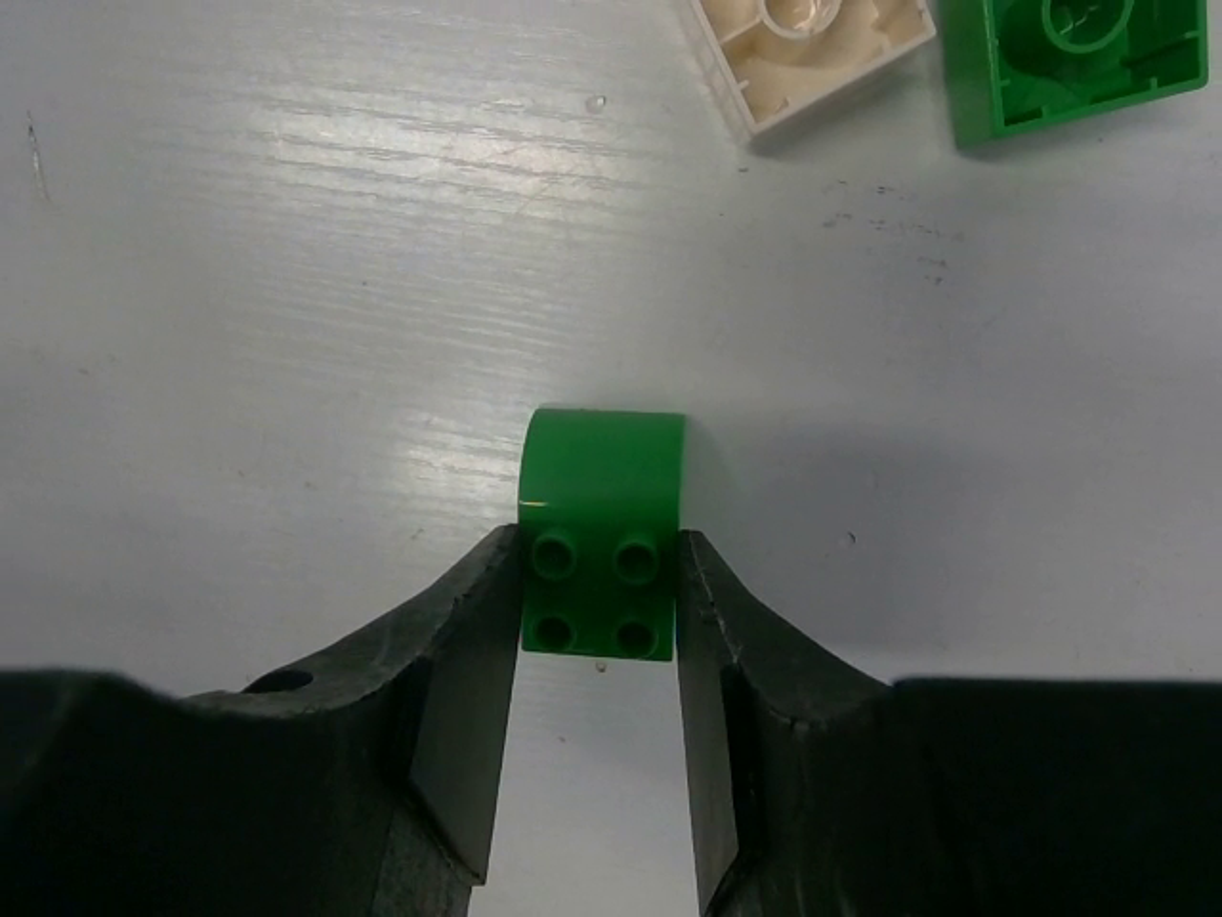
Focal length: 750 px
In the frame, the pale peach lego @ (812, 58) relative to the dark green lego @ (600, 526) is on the right.
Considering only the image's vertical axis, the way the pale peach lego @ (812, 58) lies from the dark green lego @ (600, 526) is up.
